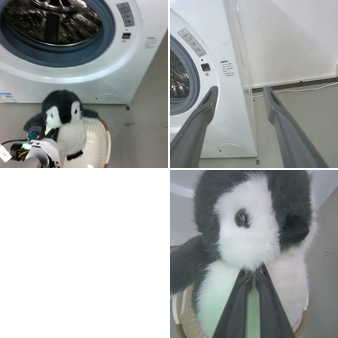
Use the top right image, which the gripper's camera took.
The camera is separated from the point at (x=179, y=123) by 43.6 centimetres.
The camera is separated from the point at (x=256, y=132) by 67.1 centimetres.
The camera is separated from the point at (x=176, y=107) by 40.7 centimetres.
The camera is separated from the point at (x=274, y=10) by 75.5 centimetres.
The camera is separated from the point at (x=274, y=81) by 96.8 centimetres.
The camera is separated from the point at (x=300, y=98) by 86.4 centimetres.
